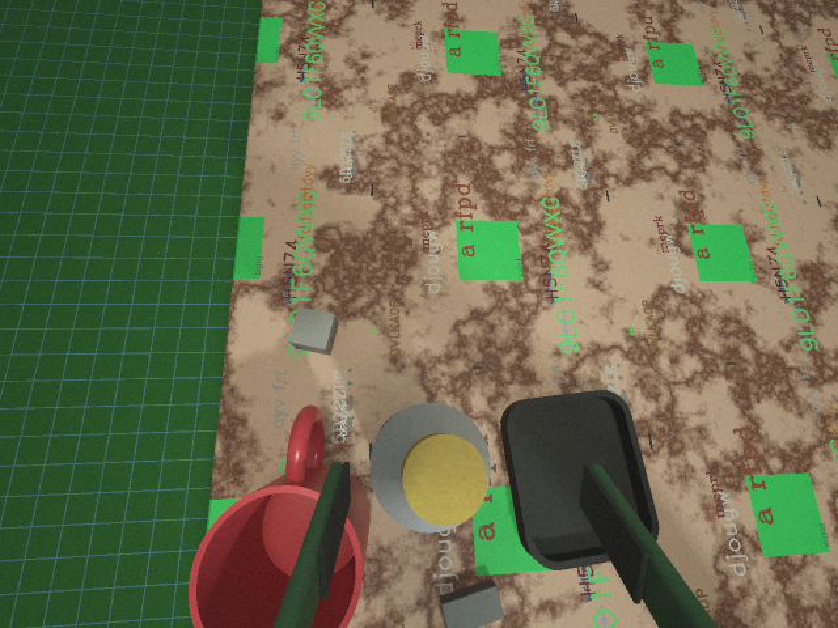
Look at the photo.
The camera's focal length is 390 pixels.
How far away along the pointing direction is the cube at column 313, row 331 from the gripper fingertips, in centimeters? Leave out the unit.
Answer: 13.9
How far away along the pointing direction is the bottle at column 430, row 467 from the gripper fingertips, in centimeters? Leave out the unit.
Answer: 0.6
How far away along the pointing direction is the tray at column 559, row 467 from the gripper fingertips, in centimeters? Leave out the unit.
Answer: 12.7
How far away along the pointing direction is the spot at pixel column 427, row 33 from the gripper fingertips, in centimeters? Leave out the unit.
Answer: 31.6
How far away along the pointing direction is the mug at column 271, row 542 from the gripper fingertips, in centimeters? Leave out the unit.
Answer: 9.0
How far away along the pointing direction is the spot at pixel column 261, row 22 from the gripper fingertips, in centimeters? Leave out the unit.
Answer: 30.2
